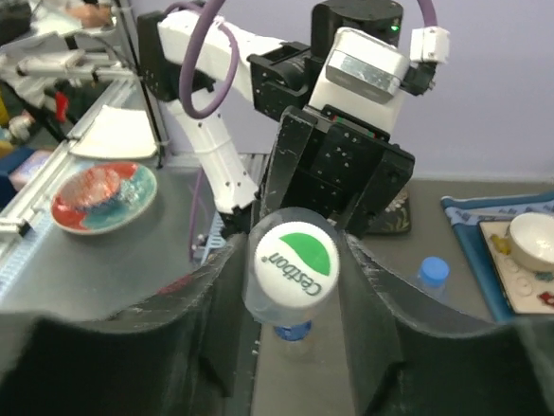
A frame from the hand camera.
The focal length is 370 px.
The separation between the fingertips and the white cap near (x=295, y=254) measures 1.7 centimeters.
